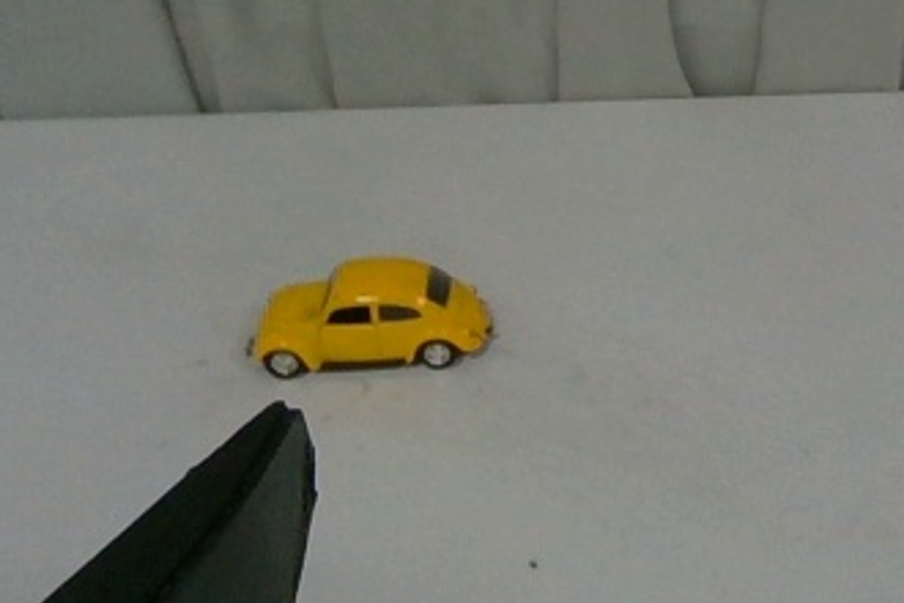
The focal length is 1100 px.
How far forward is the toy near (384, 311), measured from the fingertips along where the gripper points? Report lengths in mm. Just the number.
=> 291
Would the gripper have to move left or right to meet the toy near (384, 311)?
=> left
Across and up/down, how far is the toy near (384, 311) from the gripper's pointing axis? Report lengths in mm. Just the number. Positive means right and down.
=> (-106, 213)
